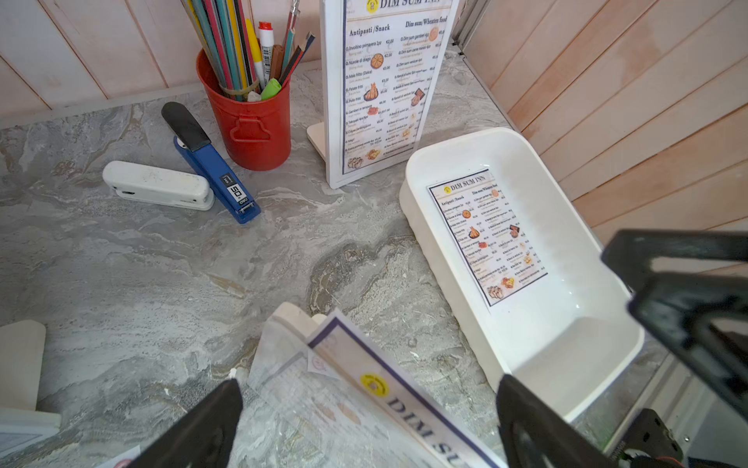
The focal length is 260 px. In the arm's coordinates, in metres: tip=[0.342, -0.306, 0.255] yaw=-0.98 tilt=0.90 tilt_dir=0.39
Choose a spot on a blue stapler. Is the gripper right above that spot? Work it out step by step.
Blue stapler: at (215, 165)
Where the gripper would land: (357, 383)
Error right in the picture ~ -0.139 m
Error up in the picture ~ 0.206 m
Picture right, in the arm's axes = (cos(yaw), sin(yaw)) = (cos(-0.98), sin(-0.98)) = (0.557, -0.830)
Picture up, in the arm's axes = (-sin(yaw), cos(yaw)) = (0.830, 0.557)
Move = error right * picture right + error up * picture up = -0.139 * (0.557, -0.830) + 0.206 * (0.830, 0.557) = (0.094, 0.230) m
Target = tip + move = (0.342, -0.306) + (0.094, 0.230) = (0.436, -0.076) m
Distance to move = sqrt(0.094**2 + 0.230**2) = 0.248 m
Lined up (within 0.02 m)? 0.248 >= 0.02, so no
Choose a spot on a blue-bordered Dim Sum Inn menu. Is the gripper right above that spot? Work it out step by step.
Blue-bordered Dim Sum Inn menu: at (388, 396)
Where the gripper would land: (357, 383)
Error right in the picture ~ 0.013 m
Error up in the picture ~ -0.004 m
Picture right, in the arm's axes = (cos(yaw), sin(yaw)) = (cos(-0.98), sin(-0.98)) = (0.557, -0.830)
Picture up, in the arm's axes = (-sin(yaw), cos(yaw)) = (0.830, 0.557)
Move = error right * picture right + error up * picture up = 0.013 * (0.557, -0.830) + (-0.004) * (0.830, 0.557) = (0.004, -0.013) m
Target = tip + move = (0.342, -0.306) + (0.004, -0.013) = (0.346, -0.319) m
Distance to move = sqrt(0.004**2 + (-0.013)**2) = 0.014 m
Lined up (within 0.02 m)? 0.014 < 0.02, so yes
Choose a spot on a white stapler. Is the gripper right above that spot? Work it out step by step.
White stapler: at (158, 184)
Where the gripper would land: (357, 383)
Error right in the picture ~ -0.193 m
Error up in the picture ~ 0.179 m
Picture right, in the arm's axes = (cos(yaw), sin(yaw)) = (cos(-0.98), sin(-0.98)) = (0.557, -0.830)
Picture up, in the arm's axes = (-sin(yaw), cos(yaw)) = (0.830, 0.557)
Move = error right * picture right + error up * picture up = -0.193 * (0.557, -0.830) + 0.179 * (0.830, 0.557) = (0.041, 0.260) m
Target = tip + move = (0.342, -0.306) + (0.041, 0.260) = (0.383, -0.046) m
Distance to move = sqrt(0.041**2 + 0.260**2) = 0.263 m
Lined up (within 0.02 m)? 0.263 >= 0.02, so no
